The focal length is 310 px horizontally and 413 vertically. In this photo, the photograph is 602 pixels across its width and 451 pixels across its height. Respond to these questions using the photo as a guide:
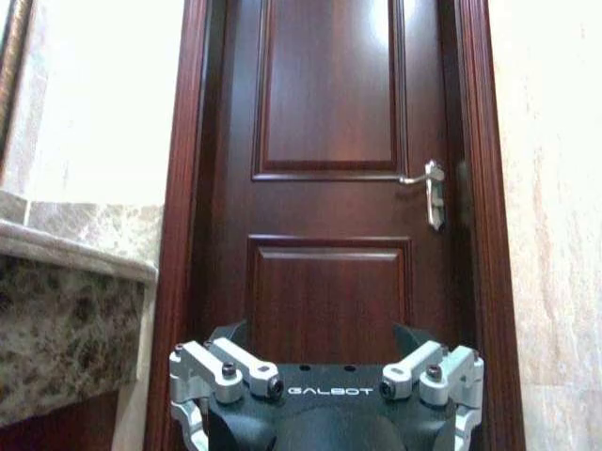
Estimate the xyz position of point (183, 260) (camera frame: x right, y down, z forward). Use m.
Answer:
(-0.301, 0.061, 0.756)

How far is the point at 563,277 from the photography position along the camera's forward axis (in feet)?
2.263

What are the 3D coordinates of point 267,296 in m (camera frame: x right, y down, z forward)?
(-0.103, 0.140, 0.835)

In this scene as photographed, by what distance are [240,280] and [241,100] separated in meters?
0.419

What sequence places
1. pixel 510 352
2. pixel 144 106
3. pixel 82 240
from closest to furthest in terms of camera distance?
pixel 510 352
pixel 82 240
pixel 144 106

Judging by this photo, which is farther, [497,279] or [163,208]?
[163,208]

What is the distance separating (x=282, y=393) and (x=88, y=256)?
21.42 inches

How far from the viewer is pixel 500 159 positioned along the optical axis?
28.65 inches

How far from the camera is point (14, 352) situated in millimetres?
438

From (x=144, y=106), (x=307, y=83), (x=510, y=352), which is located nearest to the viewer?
(x=510, y=352)

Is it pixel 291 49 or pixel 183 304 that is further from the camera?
pixel 291 49

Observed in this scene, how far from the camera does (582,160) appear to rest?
730mm

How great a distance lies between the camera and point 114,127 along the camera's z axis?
0.849 m

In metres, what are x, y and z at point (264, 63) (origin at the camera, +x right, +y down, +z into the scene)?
(-0.128, -0.392, 0.966)

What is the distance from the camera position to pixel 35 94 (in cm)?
85.6

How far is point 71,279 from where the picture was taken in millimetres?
531

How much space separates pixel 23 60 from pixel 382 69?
1.017 metres

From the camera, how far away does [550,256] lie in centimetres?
69.9

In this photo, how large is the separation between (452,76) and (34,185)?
1.173 metres

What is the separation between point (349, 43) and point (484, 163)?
19.19 inches

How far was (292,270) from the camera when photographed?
2.762ft

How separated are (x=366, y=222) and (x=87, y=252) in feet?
2.080

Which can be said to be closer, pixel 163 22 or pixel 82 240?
pixel 82 240
